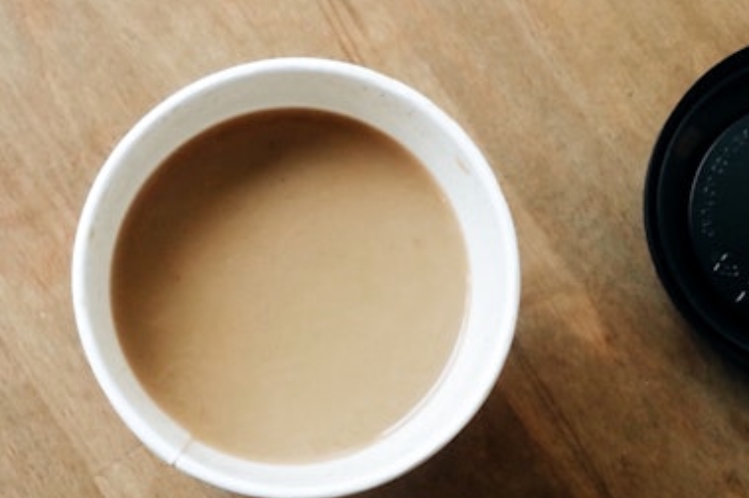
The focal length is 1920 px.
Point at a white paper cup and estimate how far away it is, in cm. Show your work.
Position in the image: (406, 133)
Edges: (105, 165), (500, 370)
Size in pixels = sqrt((500 - 105)**2 + (370 - 165)**2) = 445 px
True size ~ 9.6 cm
Depth = focal length * true size / size in pixels = 1920 * 9.6 / 445 = 41.4 cm
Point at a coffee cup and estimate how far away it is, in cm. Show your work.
Position in the image: (295, 279)
Edges: (74, 291), (516, 267)
Size in pixels = sqrt((516 - 74)**2 + (291 - 267)**2) = 443 px
True size ~ 9.9 cm
Depth = focal length * true size / size in pixels = 1920 * 9.9 / 443 = 42.9 cm
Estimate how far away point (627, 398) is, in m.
0.451
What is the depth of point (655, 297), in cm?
45.3
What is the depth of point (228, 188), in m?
0.430
